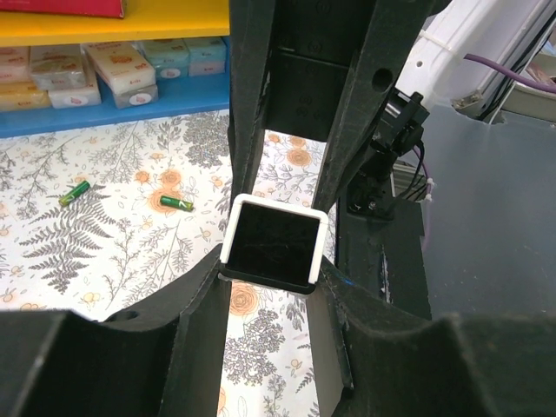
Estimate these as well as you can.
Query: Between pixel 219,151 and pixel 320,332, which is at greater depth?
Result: Farther: pixel 219,151
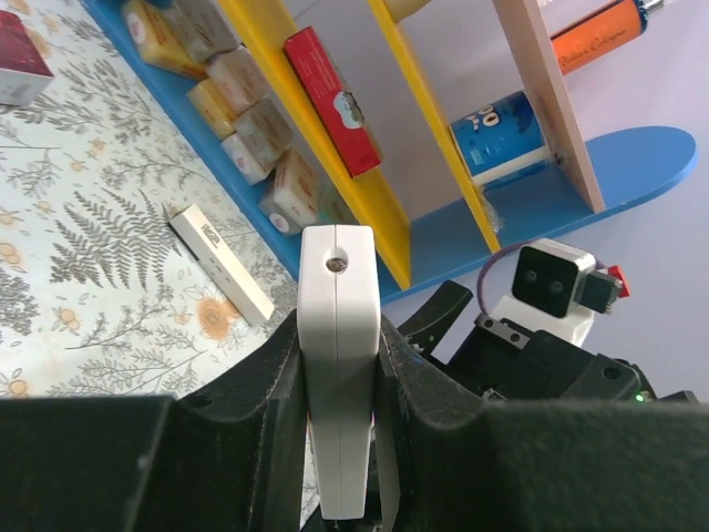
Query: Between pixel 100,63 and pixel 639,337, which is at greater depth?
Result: Farther: pixel 639,337
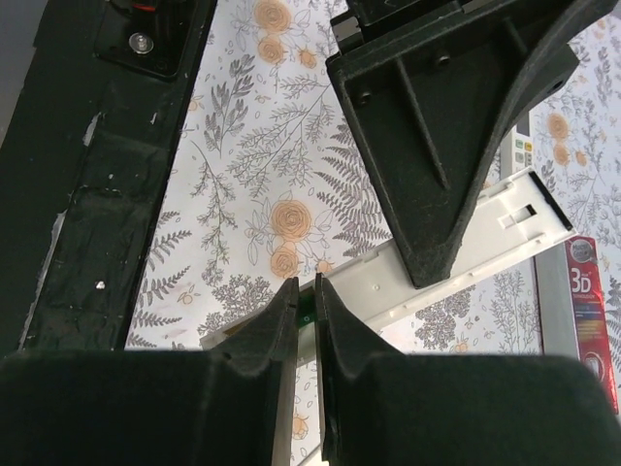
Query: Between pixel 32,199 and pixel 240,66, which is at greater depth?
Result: Farther: pixel 240,66
